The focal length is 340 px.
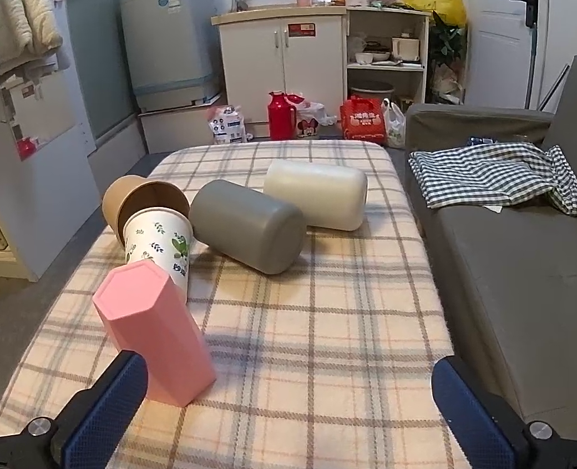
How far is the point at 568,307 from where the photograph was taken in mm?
482

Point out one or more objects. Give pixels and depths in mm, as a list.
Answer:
- brown paper cup [136, 203]: 322 mm
- plaid-covered table [324, 383]: 231 mm
- pink hexagonal cup [153, 335]: 184 mm
- checked cloth [495, 175]: 808 mm
- grey sofa [569, 272]: 551 mm
- cream cup [315, 192]: 345 mm

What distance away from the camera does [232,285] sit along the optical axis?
0.32 metres

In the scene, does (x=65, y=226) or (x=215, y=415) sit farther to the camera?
(x=65, y=226)

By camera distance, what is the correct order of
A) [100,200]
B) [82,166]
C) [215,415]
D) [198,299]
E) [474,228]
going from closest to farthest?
[215,415] → [198,299] → [474,228] → [82,166] → [100,200]

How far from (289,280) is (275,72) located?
1783 mm

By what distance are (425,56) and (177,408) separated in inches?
83.57

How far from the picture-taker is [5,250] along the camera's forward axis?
43.69 inches

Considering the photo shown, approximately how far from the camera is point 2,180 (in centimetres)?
92.2

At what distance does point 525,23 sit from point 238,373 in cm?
170.3

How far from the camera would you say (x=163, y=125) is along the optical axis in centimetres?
195.6

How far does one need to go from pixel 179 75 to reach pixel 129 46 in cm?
38.5

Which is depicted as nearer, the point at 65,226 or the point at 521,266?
the point at 521,266

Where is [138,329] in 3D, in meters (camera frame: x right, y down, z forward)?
(-0.086, 0.053, 0.178)

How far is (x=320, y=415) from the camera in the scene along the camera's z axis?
0.692 ft

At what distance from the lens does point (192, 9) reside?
1.52 metres

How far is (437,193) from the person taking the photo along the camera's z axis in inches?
31.78

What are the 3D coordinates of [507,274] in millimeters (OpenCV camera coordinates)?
(430, 72, 572)
